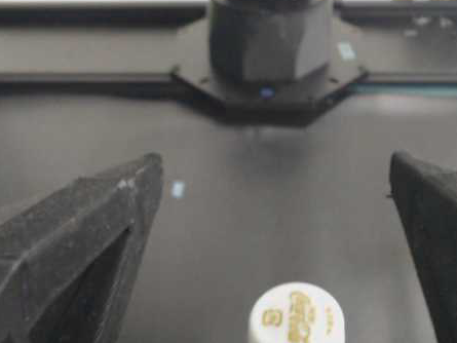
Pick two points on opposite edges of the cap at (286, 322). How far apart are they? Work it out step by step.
Physical size ≈ 2.6 cm
Endpoints: (248, 322), (344, 324)
Apparent size = √((344 − 248)² + (324 − 322)²) = 96 px
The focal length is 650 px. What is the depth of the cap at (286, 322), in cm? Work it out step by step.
Depth = focal length × physical size / apparent size = 650 × 2.6 / 96 = 17.6 cm
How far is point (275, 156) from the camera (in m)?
0.539
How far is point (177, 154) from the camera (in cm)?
53.7
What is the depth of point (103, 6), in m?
0.726
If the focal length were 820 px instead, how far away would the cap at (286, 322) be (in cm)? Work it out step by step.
Depth = focal length × physical size / apparent size = 820 × 2.6 / 96 = 22.2 cm
